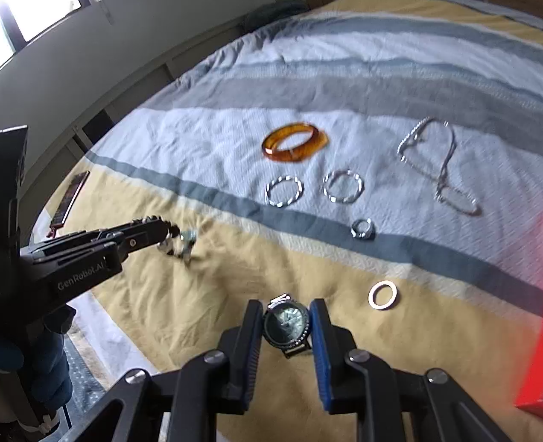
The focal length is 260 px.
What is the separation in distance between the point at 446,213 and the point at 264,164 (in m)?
0.21

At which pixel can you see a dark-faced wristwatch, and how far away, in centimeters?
(286, 323), 11.1 centimeters

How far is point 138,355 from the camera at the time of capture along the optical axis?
0.20 m

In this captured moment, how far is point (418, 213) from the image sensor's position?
197mm

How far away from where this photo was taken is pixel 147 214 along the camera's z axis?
0.32 metres

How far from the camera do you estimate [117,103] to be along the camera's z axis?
1109 millimetres

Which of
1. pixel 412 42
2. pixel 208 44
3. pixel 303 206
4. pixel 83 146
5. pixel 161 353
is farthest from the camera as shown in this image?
pixel 208 44

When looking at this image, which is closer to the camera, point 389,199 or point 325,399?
point 325,399

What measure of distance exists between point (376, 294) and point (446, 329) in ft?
0.19

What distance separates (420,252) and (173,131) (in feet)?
1.52

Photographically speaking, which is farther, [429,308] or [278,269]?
[278,269]

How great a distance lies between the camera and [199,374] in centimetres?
6.6

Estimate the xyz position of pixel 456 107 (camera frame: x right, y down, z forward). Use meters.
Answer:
(0.251, -0.162, 0.270)

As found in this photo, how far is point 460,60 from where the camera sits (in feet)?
1.24

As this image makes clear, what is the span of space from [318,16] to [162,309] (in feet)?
4.48

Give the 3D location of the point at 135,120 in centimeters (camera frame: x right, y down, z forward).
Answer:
(-36.1, -26.9, 59.4)

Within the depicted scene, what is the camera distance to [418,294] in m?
0.16

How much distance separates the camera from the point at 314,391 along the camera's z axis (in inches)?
5.57
